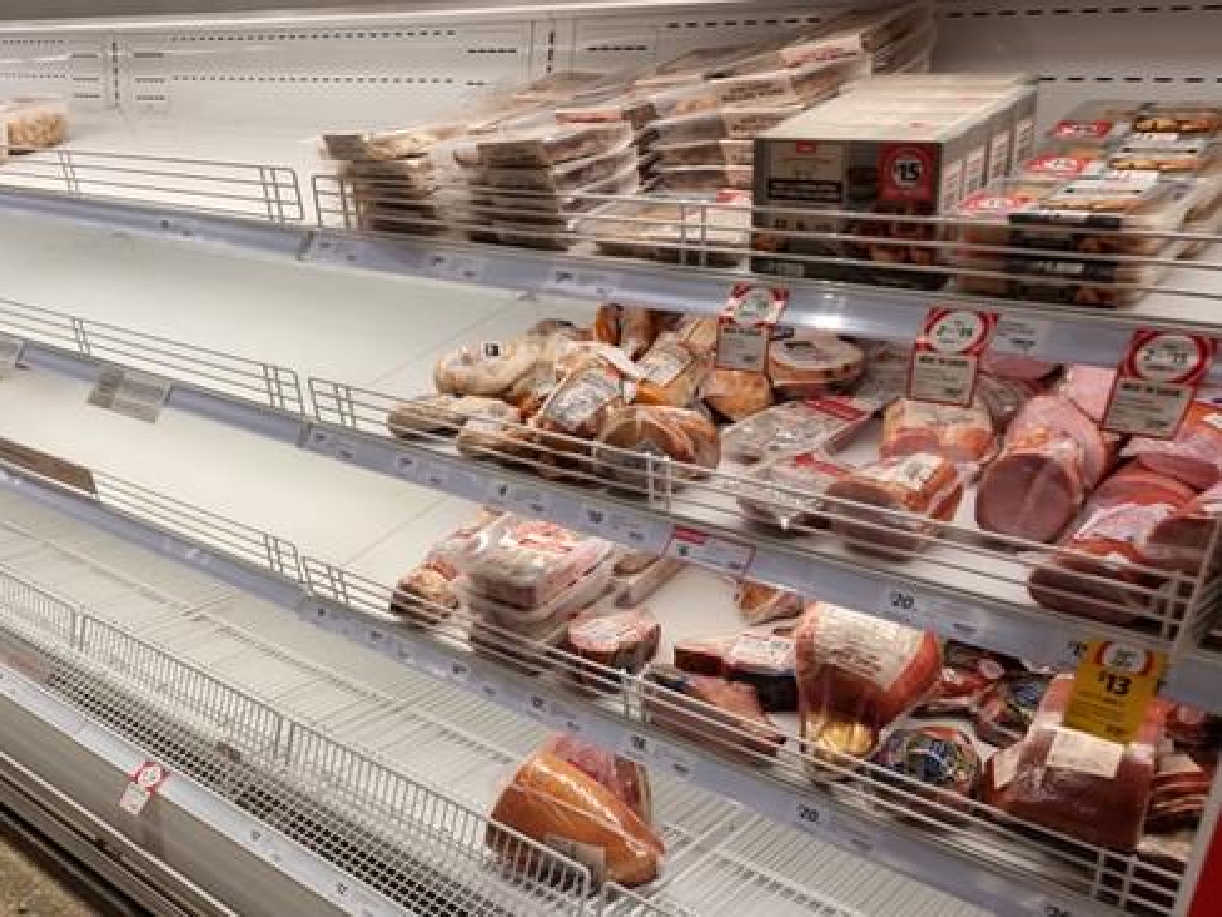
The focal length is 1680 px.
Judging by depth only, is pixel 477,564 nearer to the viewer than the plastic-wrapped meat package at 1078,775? No.
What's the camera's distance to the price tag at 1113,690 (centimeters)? 157.4 cm.
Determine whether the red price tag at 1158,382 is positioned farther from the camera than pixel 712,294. No.
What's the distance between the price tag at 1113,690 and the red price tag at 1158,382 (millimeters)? 294 mm.
